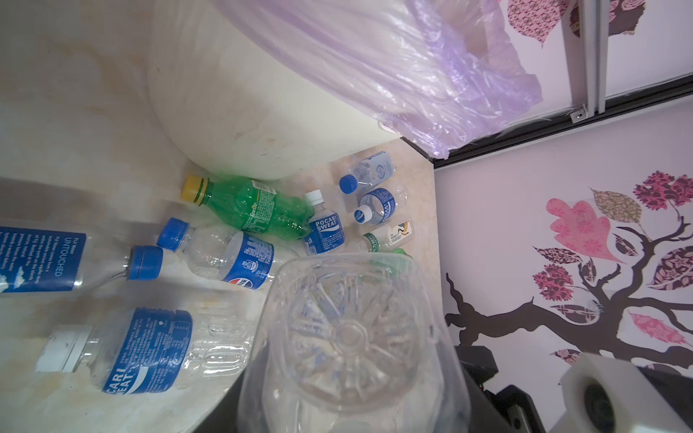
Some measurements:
Looking at this photo, what's the depth of pixel (279, 258)?
311 millimetres
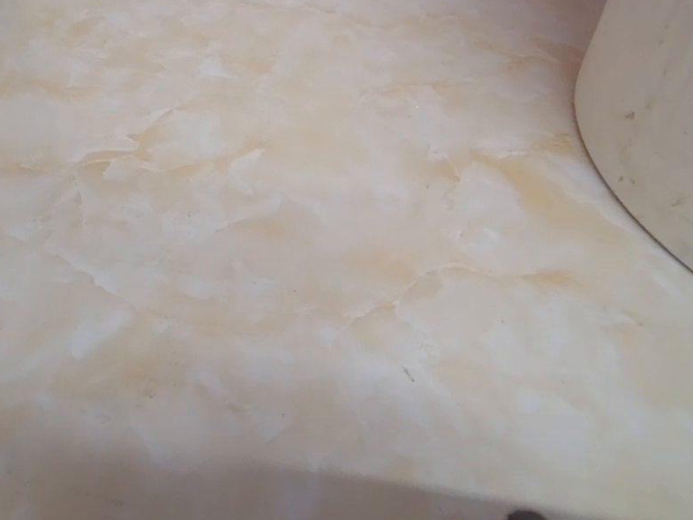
Looking at this photo, what's the depth of pixel (297, 319)?
211 millimetres
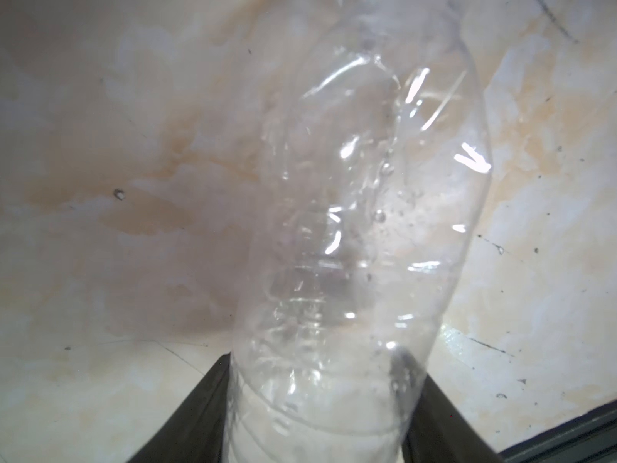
Looking at this photo, what's the depth of pixel (49, 61)?
72 millimetres
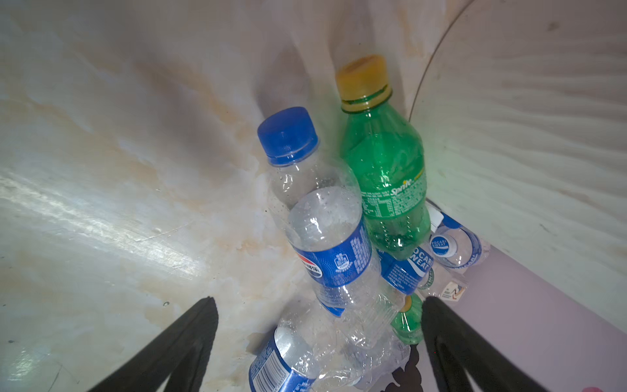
Looking at this photo, what's the depth of pixel (305, 115)?
115 millimetres
